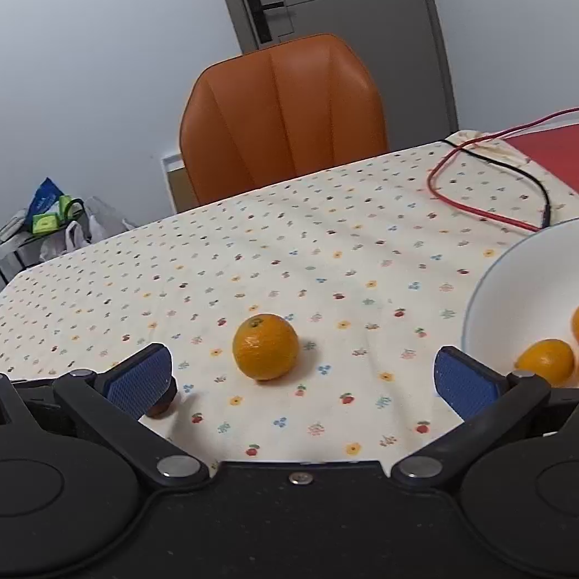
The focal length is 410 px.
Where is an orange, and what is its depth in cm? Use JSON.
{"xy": [266, 342], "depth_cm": 22.9}
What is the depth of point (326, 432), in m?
0.197
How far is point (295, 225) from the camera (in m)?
0.400
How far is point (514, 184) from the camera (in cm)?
35.4
